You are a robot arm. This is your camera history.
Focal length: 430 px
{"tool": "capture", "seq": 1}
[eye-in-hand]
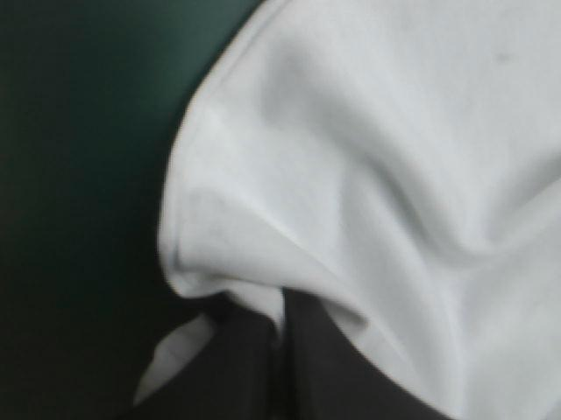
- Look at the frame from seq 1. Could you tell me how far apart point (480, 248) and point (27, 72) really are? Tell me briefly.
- Looks like 13.2cm.
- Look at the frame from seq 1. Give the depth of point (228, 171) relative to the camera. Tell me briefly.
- Roughly 10.4cm.
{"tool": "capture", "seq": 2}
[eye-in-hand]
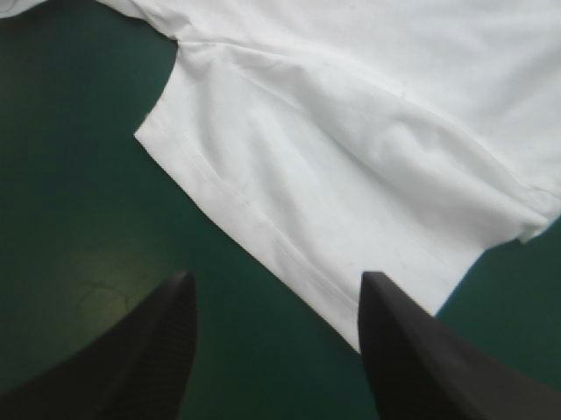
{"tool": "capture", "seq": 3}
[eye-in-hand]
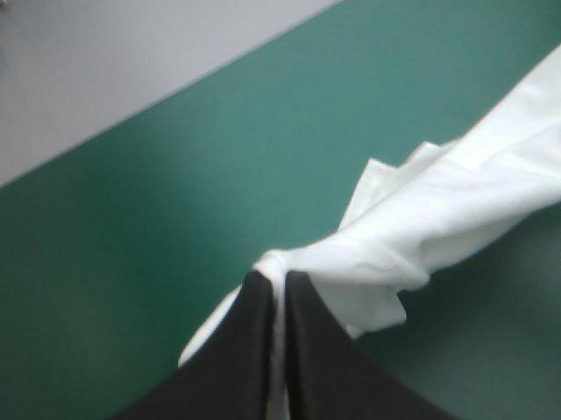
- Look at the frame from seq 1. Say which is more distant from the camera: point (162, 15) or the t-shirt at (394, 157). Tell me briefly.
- The t-shirt at (394, 157).
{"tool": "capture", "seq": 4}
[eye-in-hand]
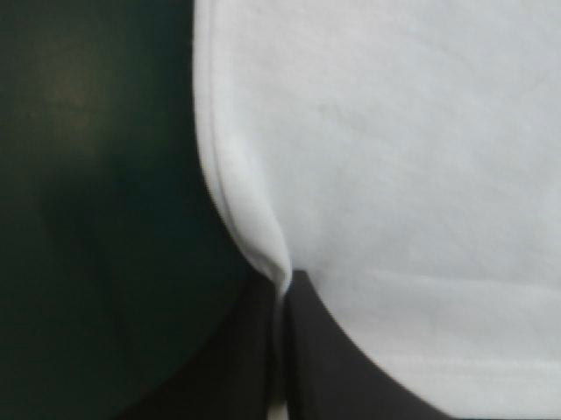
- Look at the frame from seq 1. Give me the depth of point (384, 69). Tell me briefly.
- Point (384, 69) sits about 11.2cm away.
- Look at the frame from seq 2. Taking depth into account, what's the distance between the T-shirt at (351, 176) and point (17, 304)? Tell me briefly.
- 19.3cm or so.
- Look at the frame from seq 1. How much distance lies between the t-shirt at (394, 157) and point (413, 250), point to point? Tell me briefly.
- Looks like 3.1cm.
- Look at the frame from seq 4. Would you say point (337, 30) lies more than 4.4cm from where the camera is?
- yes
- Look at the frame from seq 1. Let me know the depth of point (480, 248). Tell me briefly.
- It's 13.7cm away.
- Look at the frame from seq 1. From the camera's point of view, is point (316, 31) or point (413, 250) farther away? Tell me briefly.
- Point (413, 250) is the more distant one.
